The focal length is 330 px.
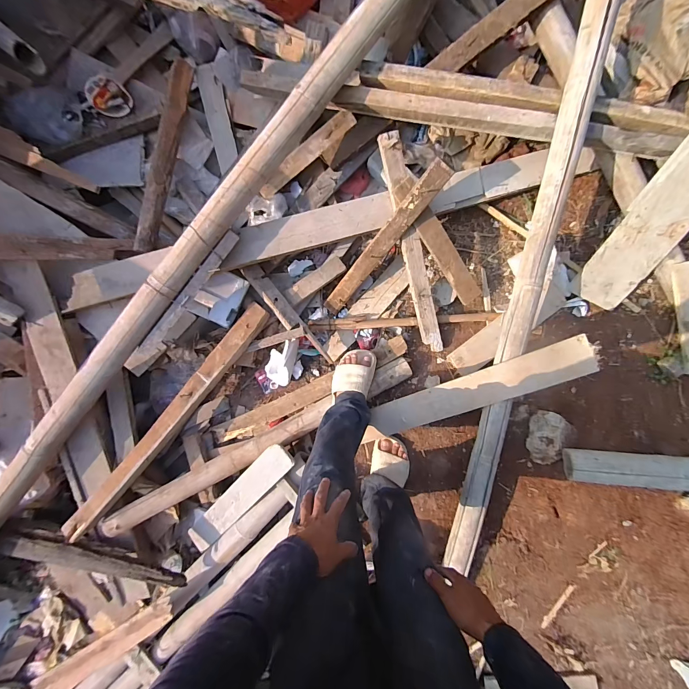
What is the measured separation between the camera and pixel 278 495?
112.5cm

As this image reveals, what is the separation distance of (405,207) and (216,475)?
104.7cm

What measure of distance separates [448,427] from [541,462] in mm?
292

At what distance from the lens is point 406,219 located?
3.086 ft

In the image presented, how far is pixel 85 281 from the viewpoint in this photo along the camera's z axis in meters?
0.956

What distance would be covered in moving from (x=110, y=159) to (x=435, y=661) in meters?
1.478

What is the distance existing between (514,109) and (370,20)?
0.433 m

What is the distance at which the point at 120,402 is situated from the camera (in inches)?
42.93

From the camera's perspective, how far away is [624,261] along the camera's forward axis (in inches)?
39.42

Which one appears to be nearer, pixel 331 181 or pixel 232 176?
pixel 232 176

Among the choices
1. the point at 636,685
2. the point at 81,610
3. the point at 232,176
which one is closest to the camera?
the point at 232,176

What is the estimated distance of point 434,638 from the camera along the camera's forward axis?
489 millimetres

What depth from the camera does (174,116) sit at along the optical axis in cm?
101.7

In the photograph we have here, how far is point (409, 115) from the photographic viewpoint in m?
0.938

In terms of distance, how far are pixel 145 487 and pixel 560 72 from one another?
191.8cm

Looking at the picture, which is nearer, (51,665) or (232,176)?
(232,176)

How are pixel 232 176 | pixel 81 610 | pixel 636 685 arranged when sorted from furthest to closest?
pixel 81 610 > pixel 636 685 > pixel 232 176

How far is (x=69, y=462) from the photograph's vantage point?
106.5 cm

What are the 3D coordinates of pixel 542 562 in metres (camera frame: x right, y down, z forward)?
(0.620, 0.682, 1.018)

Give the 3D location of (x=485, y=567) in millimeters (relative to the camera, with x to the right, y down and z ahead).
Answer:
(459, 724, 1057)

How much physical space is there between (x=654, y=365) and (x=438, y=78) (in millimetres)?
1111

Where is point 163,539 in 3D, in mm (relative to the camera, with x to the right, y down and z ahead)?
(-696, 750, 1251)
